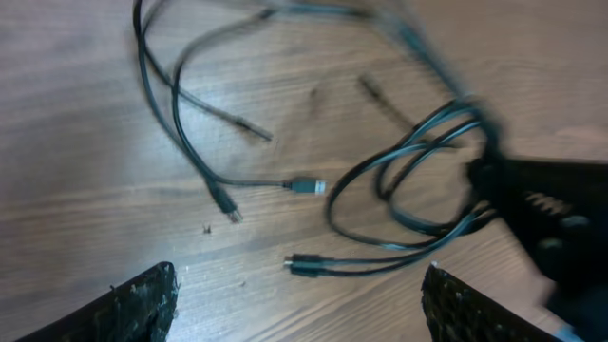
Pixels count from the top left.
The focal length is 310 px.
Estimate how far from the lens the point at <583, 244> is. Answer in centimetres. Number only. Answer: 16.2
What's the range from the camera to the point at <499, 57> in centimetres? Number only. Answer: 46.7
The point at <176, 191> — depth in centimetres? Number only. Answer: 27.6
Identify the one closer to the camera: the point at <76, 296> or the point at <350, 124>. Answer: point at <76, 296>
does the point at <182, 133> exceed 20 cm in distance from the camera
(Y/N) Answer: Y
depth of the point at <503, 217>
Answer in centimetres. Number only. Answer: 19.8
